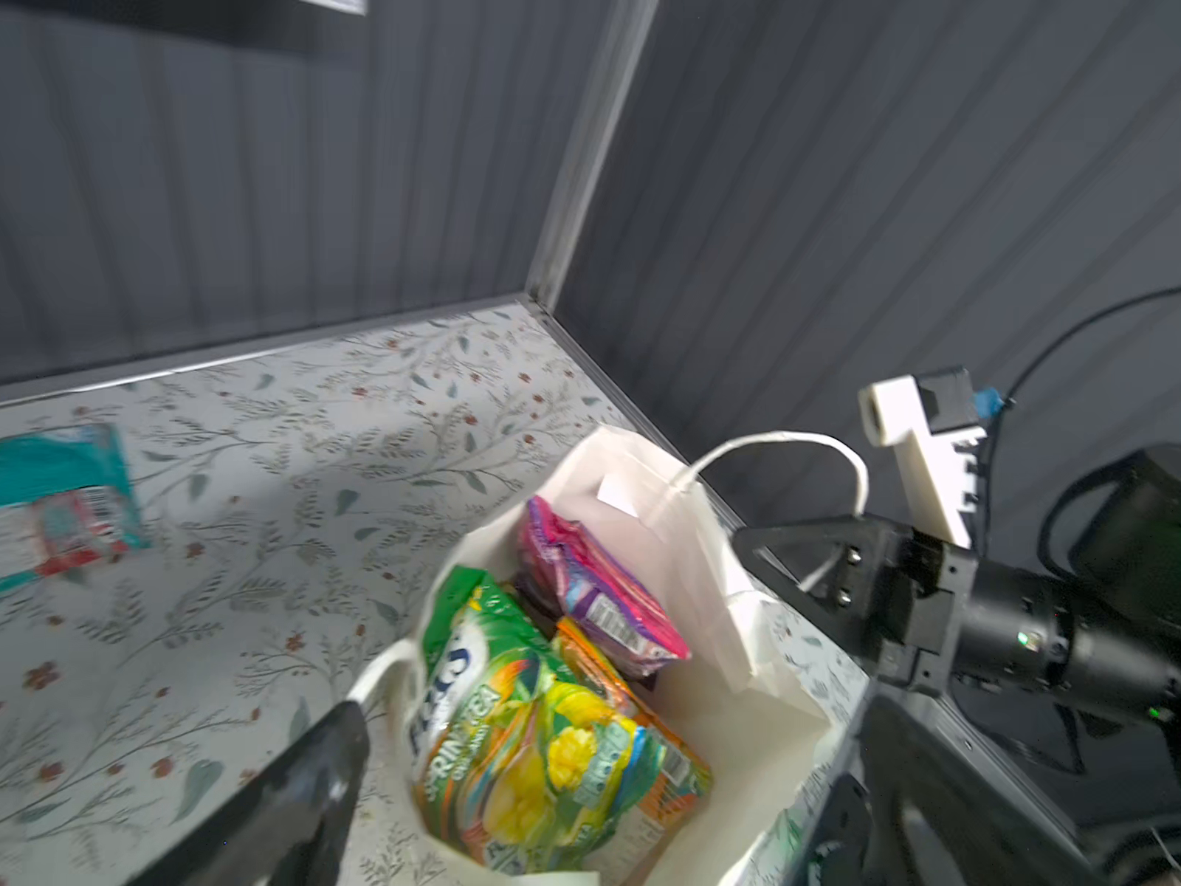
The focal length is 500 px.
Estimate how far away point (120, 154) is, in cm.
40.2
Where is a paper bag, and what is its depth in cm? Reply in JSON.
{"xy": [732, 699], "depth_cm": 29.9}
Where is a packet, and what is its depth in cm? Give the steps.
Location: (579, 582)
Opposite edges: (520, 527), (659, 667)
Apparent span = sqrt((659 - 520)^2 + (667 - 527)^2) = 197 px
Real span ≈ 11.1 cm
Distance = focal length * real span / apparent span = 500 * 11.1 / 197 = 28.2 cm
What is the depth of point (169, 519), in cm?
41.8
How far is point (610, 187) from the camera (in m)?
0.735
